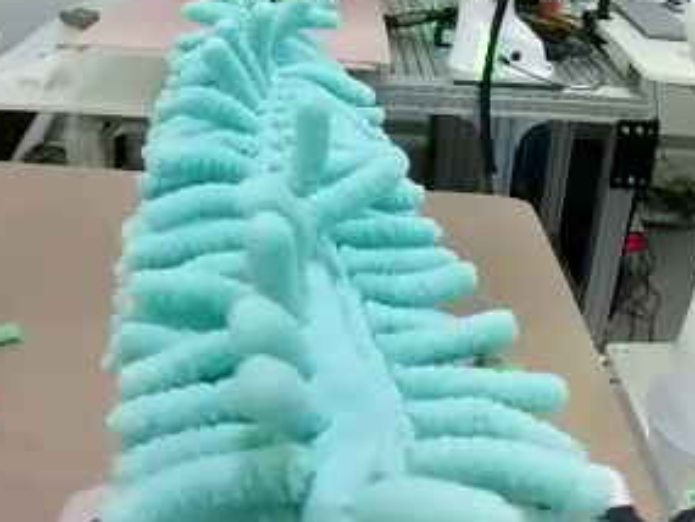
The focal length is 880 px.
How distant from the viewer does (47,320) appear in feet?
1.937

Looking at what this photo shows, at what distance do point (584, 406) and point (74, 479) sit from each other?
315 mm

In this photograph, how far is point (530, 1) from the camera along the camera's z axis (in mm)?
2061

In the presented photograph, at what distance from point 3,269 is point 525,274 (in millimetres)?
410

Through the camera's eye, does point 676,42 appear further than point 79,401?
Yes

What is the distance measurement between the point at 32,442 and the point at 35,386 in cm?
5.5

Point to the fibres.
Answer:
(303, 359)

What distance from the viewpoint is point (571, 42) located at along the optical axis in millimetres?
1995

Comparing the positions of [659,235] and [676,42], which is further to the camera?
[659,235]

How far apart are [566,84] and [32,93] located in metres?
1.125

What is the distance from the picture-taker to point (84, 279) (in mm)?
645

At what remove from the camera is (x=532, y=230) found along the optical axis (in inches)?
30.46

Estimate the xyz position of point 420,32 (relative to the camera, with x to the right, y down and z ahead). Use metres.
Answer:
(0.182, -0.547, 2.085)

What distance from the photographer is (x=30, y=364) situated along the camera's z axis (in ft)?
1.792

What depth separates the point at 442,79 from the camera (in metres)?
1.733

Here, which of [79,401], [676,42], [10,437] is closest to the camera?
[10,437]

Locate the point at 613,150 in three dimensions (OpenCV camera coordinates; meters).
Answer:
(0.549, -0.218, 1.756)

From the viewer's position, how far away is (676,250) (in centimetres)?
295.7
